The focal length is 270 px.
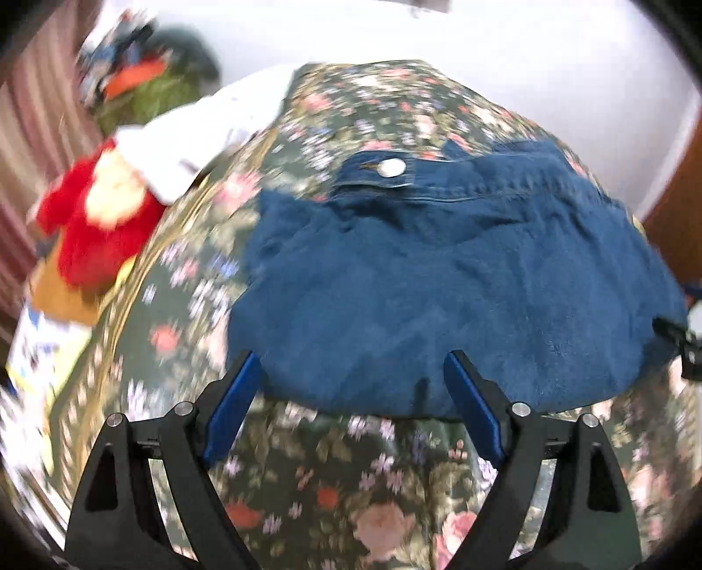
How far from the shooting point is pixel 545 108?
92.4 cm

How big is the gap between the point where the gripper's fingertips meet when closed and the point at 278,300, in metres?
0.068

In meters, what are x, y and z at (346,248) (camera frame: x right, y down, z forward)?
(-0.004, -0.027, 0.209)

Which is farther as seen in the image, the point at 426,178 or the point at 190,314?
the point at 426,178

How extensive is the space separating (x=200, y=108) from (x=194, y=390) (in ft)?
1.637

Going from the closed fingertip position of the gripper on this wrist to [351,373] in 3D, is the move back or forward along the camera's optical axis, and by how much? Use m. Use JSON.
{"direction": "forward", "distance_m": 0.027}

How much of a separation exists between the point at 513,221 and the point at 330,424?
0.230 metres

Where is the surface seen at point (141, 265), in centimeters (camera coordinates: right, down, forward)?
(-18.0, -1.5, 17.9)

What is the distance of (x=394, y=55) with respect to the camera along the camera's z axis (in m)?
0.911

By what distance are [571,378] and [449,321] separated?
11.2 centimetres

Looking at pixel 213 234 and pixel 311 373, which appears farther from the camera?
pixel 213 234

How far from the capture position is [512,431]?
6.1 centimetres

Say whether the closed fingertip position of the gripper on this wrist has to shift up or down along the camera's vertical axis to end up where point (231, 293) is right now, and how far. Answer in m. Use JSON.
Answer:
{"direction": "up", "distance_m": 0.027}

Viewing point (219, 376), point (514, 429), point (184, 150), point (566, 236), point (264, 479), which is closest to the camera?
point (514, 429)

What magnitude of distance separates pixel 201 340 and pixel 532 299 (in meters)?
0.248

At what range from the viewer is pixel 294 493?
0.133m

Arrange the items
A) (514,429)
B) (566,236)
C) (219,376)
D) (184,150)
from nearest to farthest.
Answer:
(514,429) → (219,376) → (566,236) → (184,150)

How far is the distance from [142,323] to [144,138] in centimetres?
33.9

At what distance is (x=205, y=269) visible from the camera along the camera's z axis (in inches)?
7.63

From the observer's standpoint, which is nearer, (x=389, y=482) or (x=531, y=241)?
(x=389, y=482)

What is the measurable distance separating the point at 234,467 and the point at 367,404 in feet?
0.313

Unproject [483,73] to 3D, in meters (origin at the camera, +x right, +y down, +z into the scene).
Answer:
(0.639, -1.013, 0.888)

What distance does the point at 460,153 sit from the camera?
253 mm

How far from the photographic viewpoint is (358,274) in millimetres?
195

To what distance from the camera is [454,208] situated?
0.222 metres

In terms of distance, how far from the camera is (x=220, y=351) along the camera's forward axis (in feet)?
0.546

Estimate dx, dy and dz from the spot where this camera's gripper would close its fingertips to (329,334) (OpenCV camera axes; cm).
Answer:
(-1.4, -0.3, 3.5)
